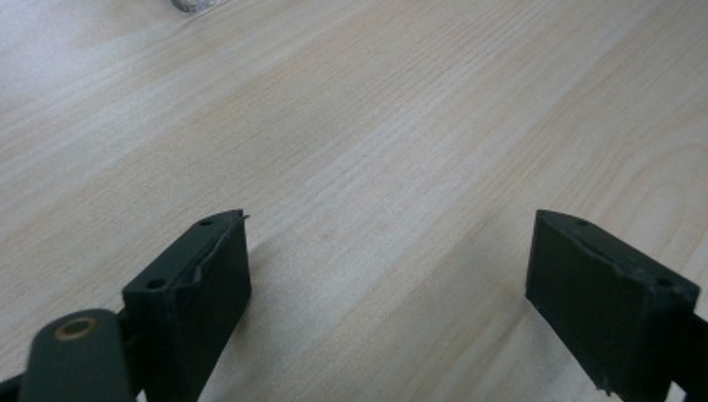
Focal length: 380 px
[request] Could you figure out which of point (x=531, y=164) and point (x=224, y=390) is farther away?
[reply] point (x=531, y=164)
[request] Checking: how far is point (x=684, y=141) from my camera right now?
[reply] 5.7 in
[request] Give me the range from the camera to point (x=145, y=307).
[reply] 2.4 in
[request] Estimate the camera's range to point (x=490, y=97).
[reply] 5.9 in
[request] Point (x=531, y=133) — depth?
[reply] 5.6 in
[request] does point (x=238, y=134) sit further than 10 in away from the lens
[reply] no
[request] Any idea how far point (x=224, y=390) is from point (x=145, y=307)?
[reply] 1.9 in
